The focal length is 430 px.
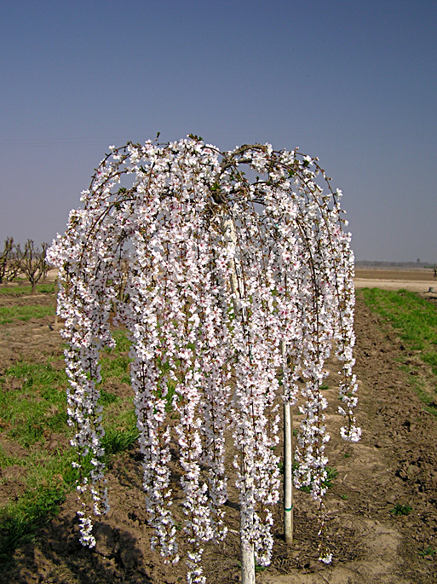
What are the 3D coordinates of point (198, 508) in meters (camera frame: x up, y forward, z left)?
(-1.31, 2.57, 0.12)

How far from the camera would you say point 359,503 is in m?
5.24

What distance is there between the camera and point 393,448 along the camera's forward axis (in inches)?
265

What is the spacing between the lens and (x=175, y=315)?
7.83ft

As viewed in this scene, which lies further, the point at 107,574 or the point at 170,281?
the point at 107,574

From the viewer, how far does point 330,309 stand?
3.48 meters

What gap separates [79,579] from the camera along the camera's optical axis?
3.87 meters

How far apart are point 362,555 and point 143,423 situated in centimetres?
322

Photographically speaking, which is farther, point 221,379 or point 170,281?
point 221,379

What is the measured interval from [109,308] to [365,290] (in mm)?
33953

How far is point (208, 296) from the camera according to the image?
250 cm

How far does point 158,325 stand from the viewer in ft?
8.42

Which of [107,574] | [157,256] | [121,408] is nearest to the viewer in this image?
[157,256]

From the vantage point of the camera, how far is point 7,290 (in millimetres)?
27562

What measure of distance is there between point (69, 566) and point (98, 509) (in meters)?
1.74

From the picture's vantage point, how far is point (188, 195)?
2.52 m

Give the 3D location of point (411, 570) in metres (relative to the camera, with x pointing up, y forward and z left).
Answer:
(-2.65, 4.06, -1.84)

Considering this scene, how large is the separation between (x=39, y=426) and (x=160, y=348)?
17.1 ft

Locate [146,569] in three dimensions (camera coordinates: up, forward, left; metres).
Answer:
(-2.62, 4.02, 0.69)

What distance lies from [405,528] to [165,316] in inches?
163

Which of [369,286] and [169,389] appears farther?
[369,286]

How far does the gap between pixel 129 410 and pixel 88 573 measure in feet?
11.5

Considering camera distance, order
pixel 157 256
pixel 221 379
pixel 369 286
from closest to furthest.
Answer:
1. pixel 157 256
2. pixel 221 379
3. pixel 369 286
